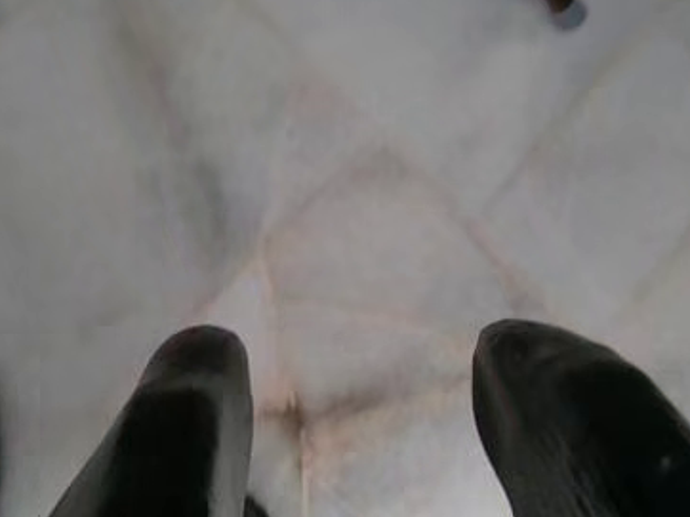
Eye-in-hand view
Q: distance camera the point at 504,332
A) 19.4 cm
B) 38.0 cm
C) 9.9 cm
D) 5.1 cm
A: C
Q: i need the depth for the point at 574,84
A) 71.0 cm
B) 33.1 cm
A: A
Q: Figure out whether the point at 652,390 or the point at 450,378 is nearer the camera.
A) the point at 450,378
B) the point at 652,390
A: B
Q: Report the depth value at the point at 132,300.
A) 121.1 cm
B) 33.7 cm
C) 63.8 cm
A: C
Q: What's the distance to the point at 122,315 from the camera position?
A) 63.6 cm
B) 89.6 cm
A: A
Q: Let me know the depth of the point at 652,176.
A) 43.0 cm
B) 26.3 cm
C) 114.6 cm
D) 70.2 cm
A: D
